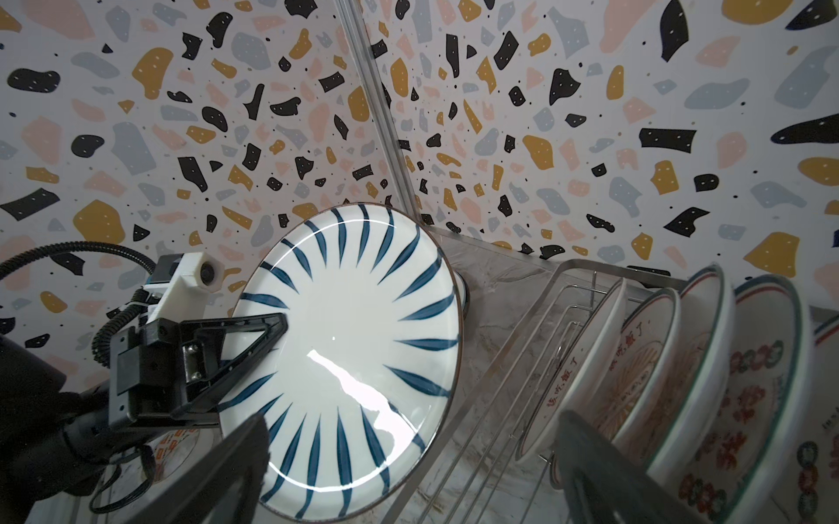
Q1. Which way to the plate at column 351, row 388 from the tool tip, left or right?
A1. The answer is left.

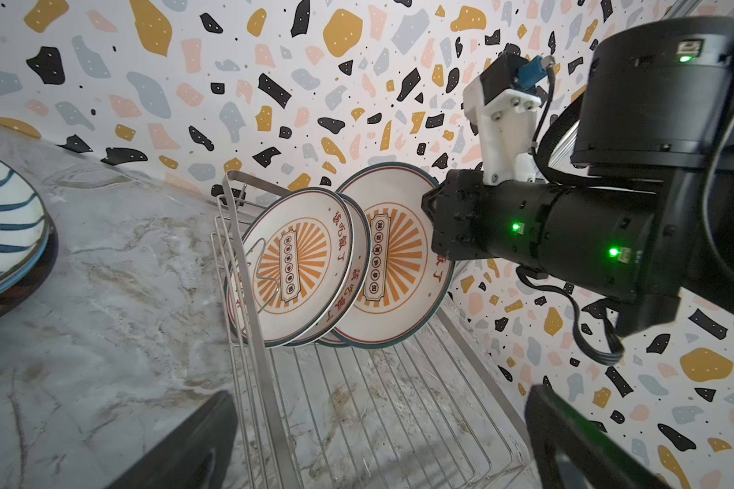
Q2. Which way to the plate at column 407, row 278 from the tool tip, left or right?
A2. The answer is right.

